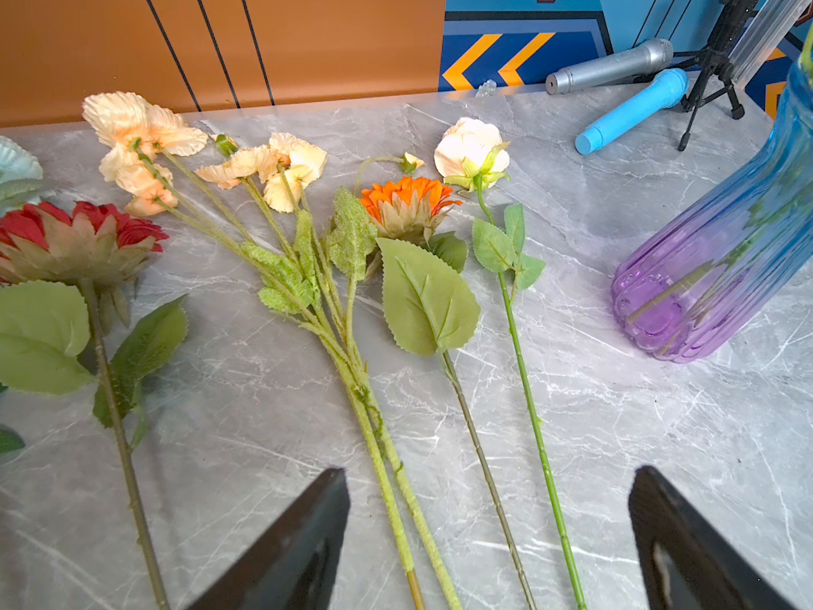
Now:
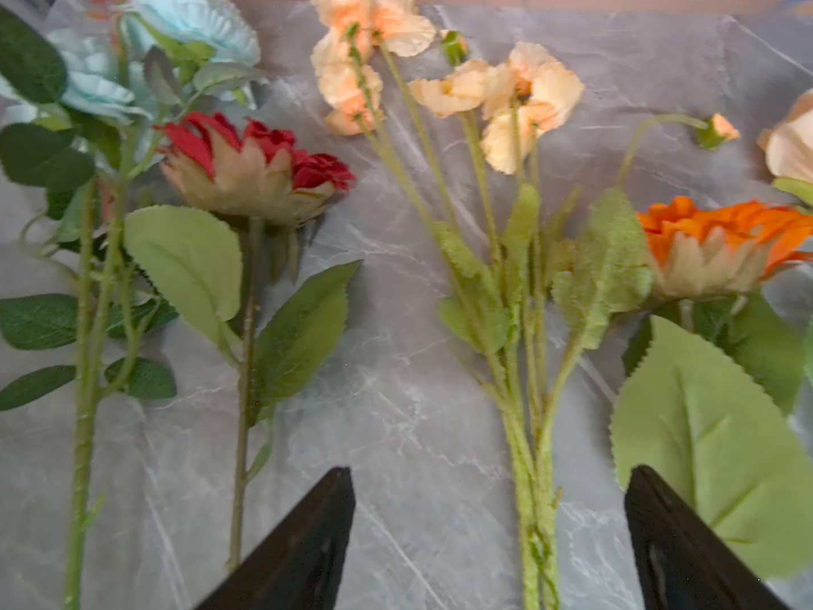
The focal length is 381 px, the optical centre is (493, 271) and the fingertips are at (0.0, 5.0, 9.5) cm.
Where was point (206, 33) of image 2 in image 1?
out of view
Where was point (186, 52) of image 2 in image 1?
out of view
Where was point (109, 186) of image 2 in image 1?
out of view
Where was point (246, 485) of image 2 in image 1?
[131, 454]
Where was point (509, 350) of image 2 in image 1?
[315, 305]
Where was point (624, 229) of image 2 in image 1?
[353, 207]
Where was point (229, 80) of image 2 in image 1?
[20, 194]
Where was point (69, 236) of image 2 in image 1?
out of view
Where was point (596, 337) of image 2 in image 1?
[362, 272]
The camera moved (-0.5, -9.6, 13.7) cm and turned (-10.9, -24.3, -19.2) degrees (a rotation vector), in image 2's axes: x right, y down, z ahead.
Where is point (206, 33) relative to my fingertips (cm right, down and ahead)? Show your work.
In image 1: out of view, so can't triangulate
Depth ≈ 21.3 cm
Right of the camera ≈ -16.0 cm
Down from the camera ≈ -12.5 cm
From the fingertips = (right, down, depth) - fingertips = (-16.0, -12.5, 21.3) - (0.0, 5.0, 9.5) = (-16.0, -17.5, 11.8) cm
Between the fingers? no
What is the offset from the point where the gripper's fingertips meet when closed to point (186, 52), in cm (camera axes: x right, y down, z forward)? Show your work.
In image 1: out of view, so can't triangulate
Depth ≈ 21.3 cm
Right of the camera ≈ -17.2 cm
Down from the camera ≈ -11.5 cm
From the fingertips = (right, down, depth) - fingertips = (-17.2, -11.5, 21.3) - (0.0, 5.0, 9.5) = (-17.2, -16.5, 11.8) cm
Between the fingers? no
